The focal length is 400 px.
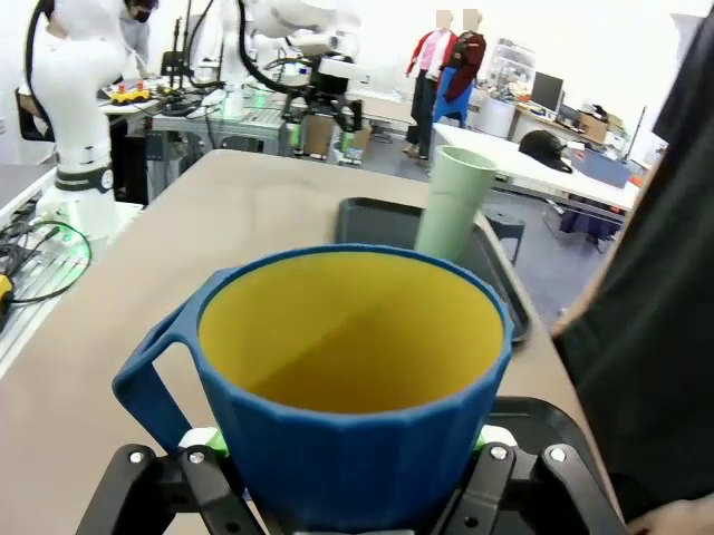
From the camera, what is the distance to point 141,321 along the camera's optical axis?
1.242 ft

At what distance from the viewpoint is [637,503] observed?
29.8 centimetres

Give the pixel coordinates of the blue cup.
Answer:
[345,390]

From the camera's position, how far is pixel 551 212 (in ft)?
11.82

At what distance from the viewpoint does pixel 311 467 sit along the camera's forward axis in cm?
6.9

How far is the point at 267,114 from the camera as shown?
69.88 inches

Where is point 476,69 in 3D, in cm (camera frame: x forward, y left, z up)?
(317.8, -106.5, 185.3)

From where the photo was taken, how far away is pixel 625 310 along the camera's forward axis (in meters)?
0.40

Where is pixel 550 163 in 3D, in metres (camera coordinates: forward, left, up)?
(1.413, -0.753, 0.443)

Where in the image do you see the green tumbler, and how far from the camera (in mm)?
(452, 203), 523 mm

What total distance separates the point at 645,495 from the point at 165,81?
2.65 meters

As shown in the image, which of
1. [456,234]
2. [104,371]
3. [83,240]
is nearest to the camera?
[104,371]

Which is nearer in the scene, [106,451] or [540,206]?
[106,451]

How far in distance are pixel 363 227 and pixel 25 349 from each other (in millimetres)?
503

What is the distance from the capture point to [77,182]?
0.61 meters

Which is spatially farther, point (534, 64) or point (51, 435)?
point (534, 64)

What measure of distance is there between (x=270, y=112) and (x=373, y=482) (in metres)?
2.00

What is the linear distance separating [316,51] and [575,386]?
0.64 metres

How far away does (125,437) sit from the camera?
10.58 inches
